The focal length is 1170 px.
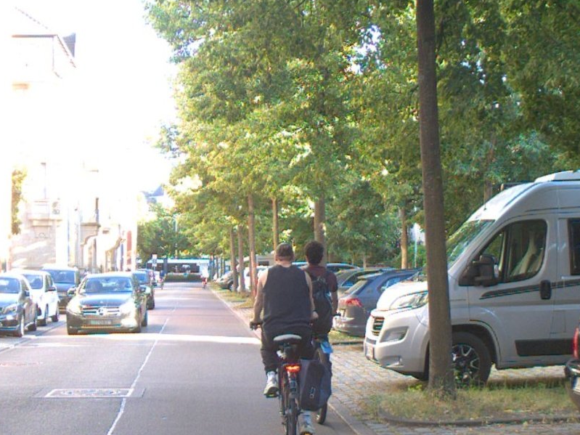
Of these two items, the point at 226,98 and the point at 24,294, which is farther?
the point at 24,294

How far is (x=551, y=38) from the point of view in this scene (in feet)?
37.8

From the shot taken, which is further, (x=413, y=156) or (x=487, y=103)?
(x=413, y=156)

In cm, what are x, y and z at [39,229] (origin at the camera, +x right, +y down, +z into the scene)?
(-1451, 68, 6731)

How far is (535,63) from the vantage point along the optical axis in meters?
11.3

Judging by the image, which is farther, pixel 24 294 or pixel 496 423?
pixel 24 294

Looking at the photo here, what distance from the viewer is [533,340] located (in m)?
14.1

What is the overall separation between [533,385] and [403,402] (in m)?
1.89

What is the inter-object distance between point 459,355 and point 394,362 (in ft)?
2.64

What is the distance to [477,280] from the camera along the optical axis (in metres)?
14.1

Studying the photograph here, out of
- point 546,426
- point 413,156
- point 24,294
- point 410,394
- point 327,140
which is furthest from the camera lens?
point 24,294

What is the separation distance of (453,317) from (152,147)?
35828mm

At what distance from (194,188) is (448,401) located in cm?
3927

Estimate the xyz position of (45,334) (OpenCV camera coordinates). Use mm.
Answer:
(-6068, 2755, 28748)

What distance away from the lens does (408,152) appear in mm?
13612

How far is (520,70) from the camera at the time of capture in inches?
484

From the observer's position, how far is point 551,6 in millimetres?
12349

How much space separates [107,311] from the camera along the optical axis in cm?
2892

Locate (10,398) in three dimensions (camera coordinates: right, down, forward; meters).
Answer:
(-3.18, 1.95, 13.13)

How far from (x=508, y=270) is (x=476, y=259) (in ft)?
6.68

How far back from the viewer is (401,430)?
1079 cm

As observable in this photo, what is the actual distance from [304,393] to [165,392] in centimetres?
474

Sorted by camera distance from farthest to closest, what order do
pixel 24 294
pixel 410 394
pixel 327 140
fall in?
pixel 24 294 → pixel 327 140 → pixel 410 394
